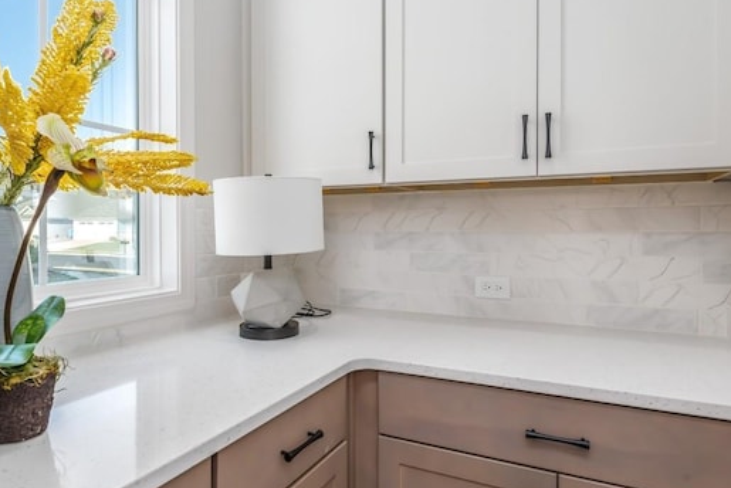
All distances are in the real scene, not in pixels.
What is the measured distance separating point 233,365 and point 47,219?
0.68m

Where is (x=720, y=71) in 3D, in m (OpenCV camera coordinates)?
(0.88, -0.43, 1.16)

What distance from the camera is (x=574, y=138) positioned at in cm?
130

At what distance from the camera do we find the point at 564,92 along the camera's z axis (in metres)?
1.30

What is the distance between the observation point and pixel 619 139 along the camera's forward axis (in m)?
1.25

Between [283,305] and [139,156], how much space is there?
0.69 metres

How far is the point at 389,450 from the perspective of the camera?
1.19m

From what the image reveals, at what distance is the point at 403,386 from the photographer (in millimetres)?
1176

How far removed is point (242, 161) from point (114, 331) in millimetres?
803

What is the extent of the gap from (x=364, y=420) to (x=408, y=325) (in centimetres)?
45

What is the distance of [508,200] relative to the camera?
168 cm

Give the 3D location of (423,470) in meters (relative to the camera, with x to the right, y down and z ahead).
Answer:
(0.14, 0.56, 1.16)

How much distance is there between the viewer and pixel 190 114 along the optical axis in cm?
156

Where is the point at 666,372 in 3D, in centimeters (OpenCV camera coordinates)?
(70, 30, 110)

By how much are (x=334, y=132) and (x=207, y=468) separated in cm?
115

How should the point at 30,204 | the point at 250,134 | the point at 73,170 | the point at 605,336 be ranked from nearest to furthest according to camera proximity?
1. the point at 73,170
2. the point at 30,204
3. the point at 605,336
4. the point at 250,134

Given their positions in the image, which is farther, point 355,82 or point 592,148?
point 355,82

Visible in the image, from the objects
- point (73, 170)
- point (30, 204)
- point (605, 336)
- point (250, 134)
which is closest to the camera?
point (73, 170)

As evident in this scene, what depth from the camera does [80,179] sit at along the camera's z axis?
67 centimetres

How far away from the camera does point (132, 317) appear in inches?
53.1

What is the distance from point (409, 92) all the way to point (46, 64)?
1034 mm

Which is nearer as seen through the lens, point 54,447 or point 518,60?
point 54,447

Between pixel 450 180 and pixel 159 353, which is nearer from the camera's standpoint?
pixel 159 353
